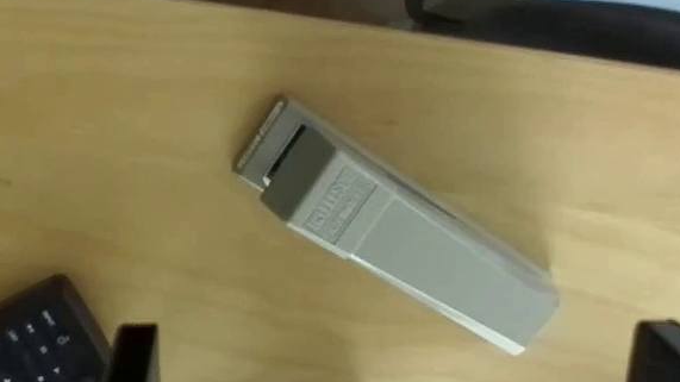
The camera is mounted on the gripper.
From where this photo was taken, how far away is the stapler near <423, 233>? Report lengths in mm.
Looks like 321 mm.
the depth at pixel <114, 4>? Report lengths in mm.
Close to 331 mm.
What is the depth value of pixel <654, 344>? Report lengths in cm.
Depth: 15.6 cm.
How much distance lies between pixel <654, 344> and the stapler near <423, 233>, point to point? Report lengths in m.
Just about 0.167 m.
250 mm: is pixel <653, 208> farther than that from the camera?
Yes
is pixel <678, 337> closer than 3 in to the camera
No
